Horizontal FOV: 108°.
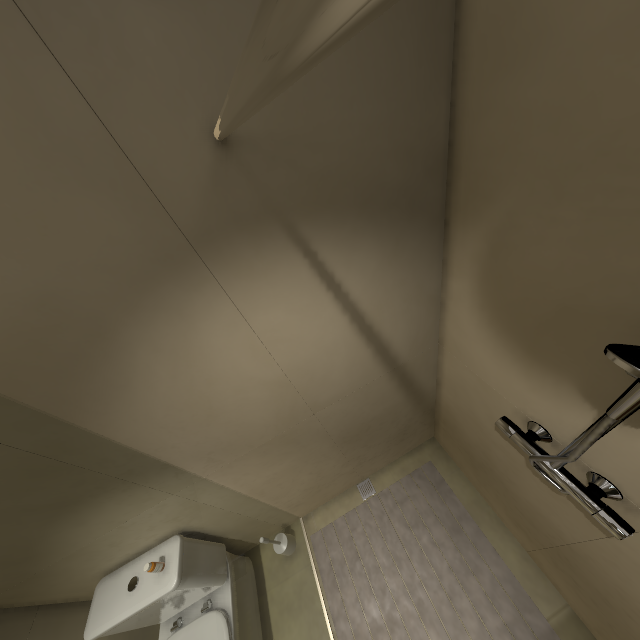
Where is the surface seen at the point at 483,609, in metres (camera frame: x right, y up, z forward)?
(0.781, -1.384, 1.109)

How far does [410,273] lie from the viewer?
0.703 meters

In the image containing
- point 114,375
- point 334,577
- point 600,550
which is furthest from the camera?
point 334,577

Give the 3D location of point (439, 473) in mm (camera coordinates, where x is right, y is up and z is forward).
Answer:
(781, -1004, 1518)

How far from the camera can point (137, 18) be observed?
0.947 ft

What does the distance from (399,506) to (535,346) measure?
142.3 cm

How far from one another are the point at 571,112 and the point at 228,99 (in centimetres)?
49.6

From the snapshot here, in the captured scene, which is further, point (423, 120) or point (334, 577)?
point (334, 577)

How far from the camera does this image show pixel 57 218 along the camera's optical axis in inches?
14.11

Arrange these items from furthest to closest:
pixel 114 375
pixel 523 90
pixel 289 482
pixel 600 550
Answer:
pixel 289 482, pixel 600 550, pixel 114 375, pixel 523 90

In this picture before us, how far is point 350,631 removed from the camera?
118.1 cm

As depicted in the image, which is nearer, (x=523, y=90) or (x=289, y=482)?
(x=523, y=90)

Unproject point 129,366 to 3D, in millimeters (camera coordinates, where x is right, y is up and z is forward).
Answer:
(-437, -107, 533)

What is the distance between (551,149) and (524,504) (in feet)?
4.318

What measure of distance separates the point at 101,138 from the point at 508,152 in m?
0.669

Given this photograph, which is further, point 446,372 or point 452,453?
point 452,453

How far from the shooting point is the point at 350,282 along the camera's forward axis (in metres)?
0.637

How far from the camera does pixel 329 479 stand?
54.39 inches

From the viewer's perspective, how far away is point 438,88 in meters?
0.456

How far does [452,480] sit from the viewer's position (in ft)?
4.845

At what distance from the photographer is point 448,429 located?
53.41 inches

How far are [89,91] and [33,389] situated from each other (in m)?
0.561

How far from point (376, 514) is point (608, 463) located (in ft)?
4.343
